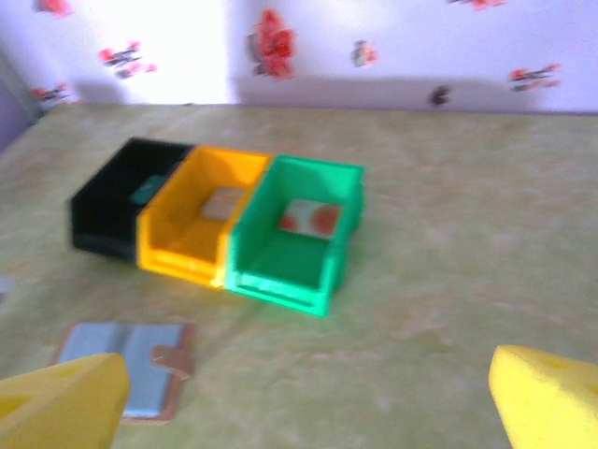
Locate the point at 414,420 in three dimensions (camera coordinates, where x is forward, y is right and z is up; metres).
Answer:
(0.332, 0.104, -0.179)

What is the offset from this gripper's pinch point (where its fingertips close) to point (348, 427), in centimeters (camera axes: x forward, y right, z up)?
(24.2, 4.1, -15.1)

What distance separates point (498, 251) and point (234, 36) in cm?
53.7

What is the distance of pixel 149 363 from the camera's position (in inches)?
15.30

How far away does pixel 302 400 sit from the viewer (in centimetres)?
35.5

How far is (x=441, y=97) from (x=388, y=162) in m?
0.173

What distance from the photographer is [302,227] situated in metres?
0.480

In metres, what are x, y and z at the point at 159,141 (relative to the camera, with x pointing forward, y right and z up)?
(0.530, -0.208, 0.122)

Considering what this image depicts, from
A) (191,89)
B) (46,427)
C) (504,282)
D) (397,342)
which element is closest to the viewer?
(46,427)

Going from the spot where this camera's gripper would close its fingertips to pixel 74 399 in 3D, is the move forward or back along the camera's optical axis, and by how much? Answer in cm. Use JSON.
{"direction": "back", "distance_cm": 1.9}

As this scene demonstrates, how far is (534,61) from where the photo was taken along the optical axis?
0.546 meters

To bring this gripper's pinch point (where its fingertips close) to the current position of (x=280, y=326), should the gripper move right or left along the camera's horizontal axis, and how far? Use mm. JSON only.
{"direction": "left", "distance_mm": 25}

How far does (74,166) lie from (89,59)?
9.35 inches

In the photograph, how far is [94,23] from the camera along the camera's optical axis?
66.6 cm

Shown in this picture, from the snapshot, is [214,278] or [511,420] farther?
[214,278]

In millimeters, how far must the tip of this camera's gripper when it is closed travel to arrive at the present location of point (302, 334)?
317

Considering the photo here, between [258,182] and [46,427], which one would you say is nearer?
[46,427]

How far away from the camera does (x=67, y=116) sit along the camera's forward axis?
30.76 inches

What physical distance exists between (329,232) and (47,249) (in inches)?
16.36

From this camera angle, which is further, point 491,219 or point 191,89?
point 191,89

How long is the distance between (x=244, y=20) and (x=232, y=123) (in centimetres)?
17.5

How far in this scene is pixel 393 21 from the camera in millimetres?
550

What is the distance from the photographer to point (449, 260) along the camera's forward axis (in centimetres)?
43.6

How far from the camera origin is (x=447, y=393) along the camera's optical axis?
34.3 centimetres

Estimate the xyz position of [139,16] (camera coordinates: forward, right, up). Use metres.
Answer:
(0.635, -0.286, 0.368)

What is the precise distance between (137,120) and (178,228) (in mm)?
366

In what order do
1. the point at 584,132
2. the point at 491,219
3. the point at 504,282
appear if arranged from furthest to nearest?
the point at 584,132 > the point at 491,219 > the point at 504,282
